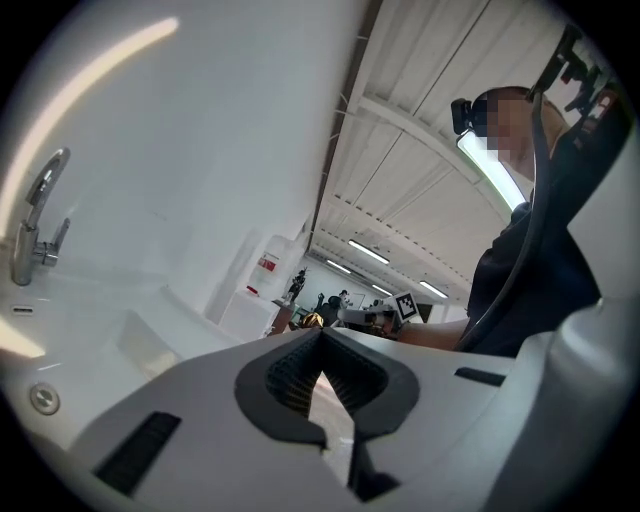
How much distance separates the camera from the spot at x=231, y=198 in feet? 2.2 feet
Which one is less deep in the scene, the spot at x=312, y=144 or the spot at x=344, y=172? The spot at x=312, y=144
For my depth test, please say which of the spot at x=334, y=134 and the spot at x=433, y=284 is the farther object. The spot at x=433, y=284
i need the depth for the spot at x=403, y=137
Measure in feet. 4.3 feet
